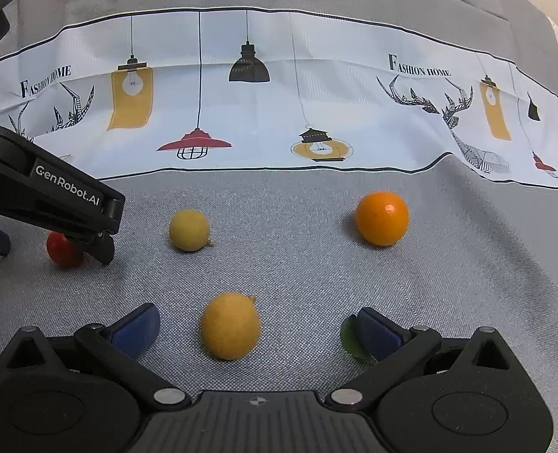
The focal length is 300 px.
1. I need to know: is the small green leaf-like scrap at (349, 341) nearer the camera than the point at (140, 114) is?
yes
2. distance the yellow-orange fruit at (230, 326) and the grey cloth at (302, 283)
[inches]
2.3 in
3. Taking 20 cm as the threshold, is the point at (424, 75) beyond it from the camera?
yes
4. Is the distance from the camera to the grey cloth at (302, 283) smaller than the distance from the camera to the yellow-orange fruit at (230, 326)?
no
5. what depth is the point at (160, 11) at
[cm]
32.5 cm
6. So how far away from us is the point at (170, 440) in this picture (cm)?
4.1 cm
